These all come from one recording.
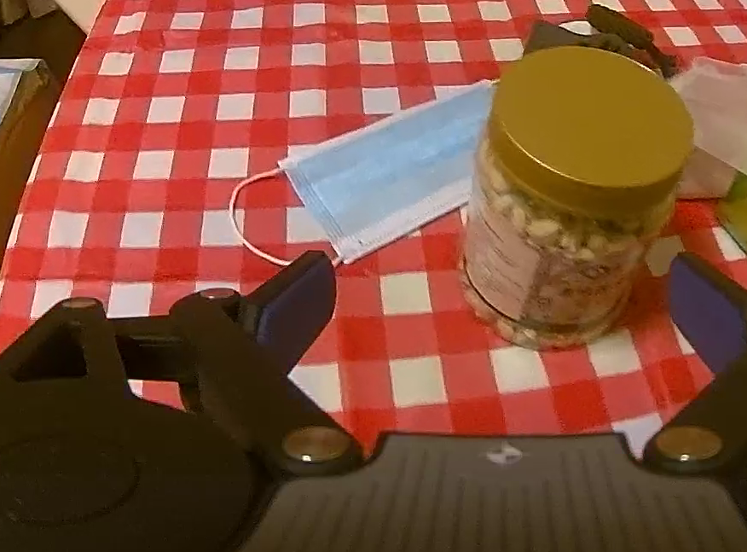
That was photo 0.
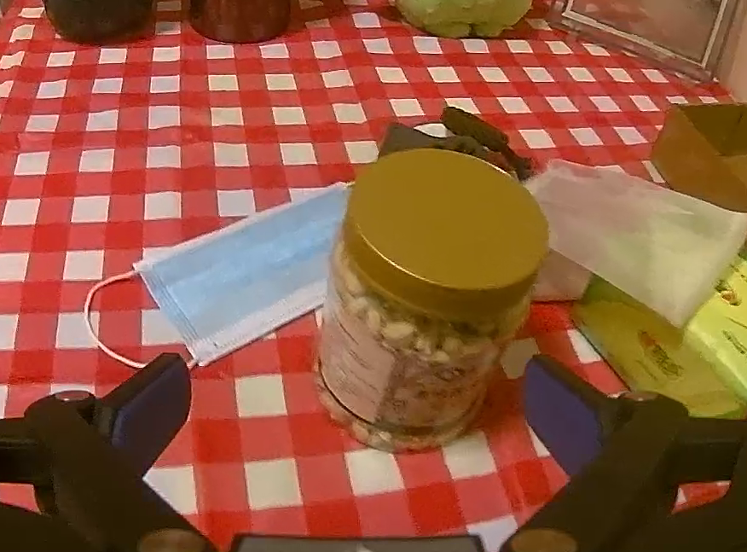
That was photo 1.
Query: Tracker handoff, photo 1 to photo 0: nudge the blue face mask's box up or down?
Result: Up.
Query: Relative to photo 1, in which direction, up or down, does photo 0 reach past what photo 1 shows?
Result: Down.
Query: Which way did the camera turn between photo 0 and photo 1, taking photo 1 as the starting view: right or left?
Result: Left.
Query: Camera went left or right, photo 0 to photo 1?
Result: Right.
